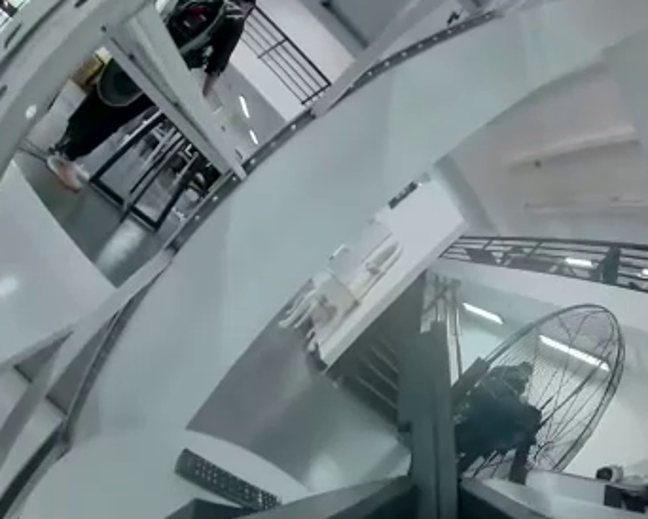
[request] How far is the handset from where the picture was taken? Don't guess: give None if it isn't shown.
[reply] 34 cm.
